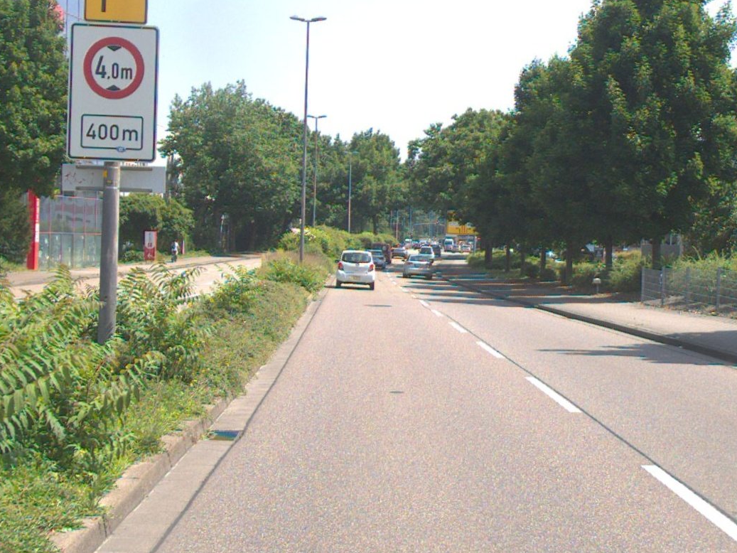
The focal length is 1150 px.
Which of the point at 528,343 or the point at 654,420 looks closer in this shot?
the point at 654,420

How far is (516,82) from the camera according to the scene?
183ft

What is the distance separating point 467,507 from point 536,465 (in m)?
1.52

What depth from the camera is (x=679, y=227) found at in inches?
1538

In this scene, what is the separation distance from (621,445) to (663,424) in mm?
1358

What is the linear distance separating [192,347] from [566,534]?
5313 millimetres

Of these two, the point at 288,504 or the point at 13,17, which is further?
the point at 13,17

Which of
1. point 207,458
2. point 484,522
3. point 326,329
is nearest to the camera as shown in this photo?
point 484,522

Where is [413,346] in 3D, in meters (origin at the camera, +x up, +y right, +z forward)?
(-1.10, 0.75, 19.01)

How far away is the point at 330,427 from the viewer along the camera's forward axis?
1018 cm

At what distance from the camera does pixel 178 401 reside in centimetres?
967

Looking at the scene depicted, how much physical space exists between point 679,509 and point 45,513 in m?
3.72

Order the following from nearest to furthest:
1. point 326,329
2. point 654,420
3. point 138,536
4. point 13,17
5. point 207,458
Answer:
point 138,536 → point 207,458 → point 654,420 → point 326,329 → point 13,17

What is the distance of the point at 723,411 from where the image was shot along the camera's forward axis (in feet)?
37.6

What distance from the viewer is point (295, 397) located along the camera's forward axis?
478 inches

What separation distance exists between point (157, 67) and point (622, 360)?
8.80m

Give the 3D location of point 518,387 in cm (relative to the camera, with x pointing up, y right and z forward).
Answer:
(-123, 174, 1332)

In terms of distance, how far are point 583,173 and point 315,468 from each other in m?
31.7

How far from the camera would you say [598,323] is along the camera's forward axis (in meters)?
27.1

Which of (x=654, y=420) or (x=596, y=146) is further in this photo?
(x=596, y=146)

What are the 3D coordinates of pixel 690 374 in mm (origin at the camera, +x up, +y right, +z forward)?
(-1245, 4269, 15059)

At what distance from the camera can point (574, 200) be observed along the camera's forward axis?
39185 mm

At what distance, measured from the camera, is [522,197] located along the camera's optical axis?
46182mm
